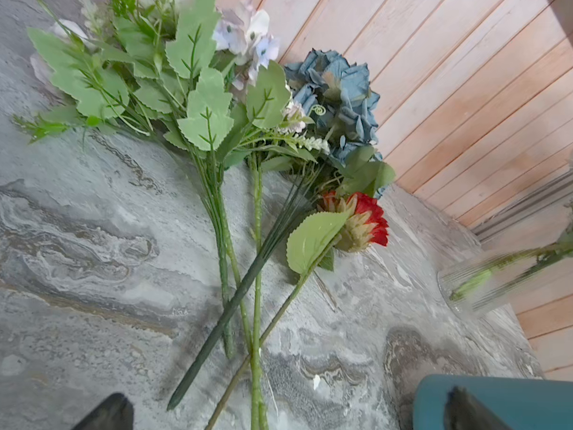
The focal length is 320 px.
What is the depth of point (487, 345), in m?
0.538
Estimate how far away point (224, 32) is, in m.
0.250
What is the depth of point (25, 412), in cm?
16.4
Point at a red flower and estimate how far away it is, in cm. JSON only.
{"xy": [366, 230], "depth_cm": 35.9}
